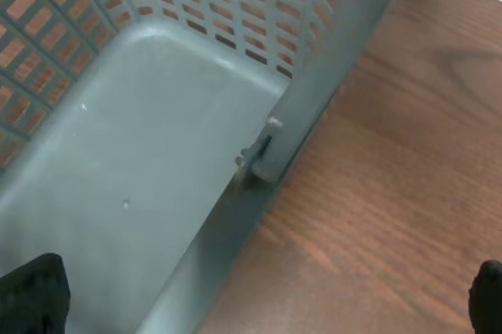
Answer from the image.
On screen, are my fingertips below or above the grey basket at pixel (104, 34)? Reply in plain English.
In the image, the fingertips are below the grey basket at pixel (104, 34).

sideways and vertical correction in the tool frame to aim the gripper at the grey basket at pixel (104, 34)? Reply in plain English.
In the gripper frame, pointing the fingers straight at the grey basket at pixel (104, 34) calls for a shift of 17.3 cm left and 3.7 cm down.

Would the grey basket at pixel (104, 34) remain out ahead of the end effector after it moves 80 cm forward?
No

